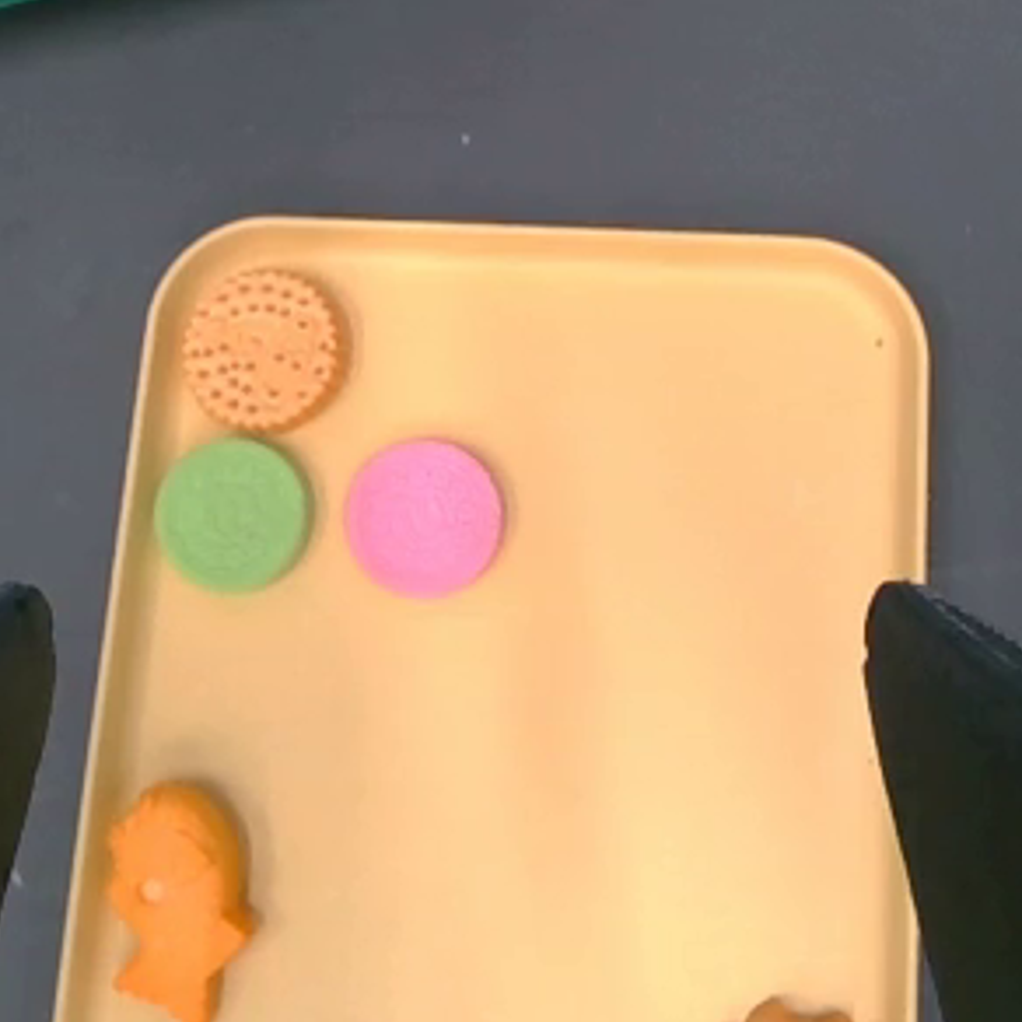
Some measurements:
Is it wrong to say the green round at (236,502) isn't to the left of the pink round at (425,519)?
Yes.
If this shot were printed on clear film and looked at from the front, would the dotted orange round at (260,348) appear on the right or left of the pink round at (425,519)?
Left.
